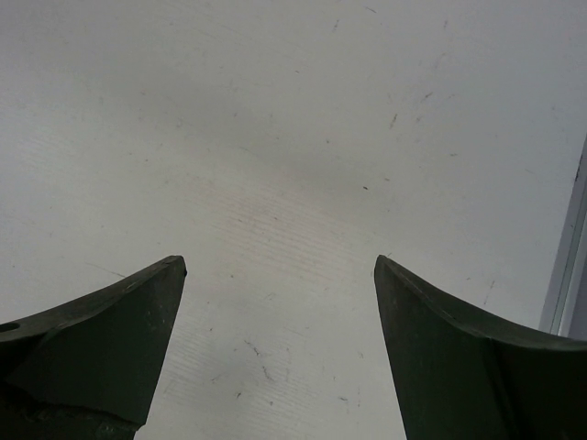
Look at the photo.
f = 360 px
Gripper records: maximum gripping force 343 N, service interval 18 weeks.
Approach-axis distance from fingertips to the rail located at 570,248, please.
around 4.6 inches
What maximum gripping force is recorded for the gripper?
The recorded maximum gripping force is 343 N.
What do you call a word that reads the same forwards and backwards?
A palindrome
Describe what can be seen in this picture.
Two dark gripper fingers reach in from the bottom corners over an empty, scuffed pale surface, with a metallic strip along the right edge.
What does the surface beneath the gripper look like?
It is a flat, pale greyish-white surface with scattered scuffs and dark marks.
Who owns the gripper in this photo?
The photo doesn't show who owns it, so I can't tell.
Align with the rail located at 570,248: left or right?
right
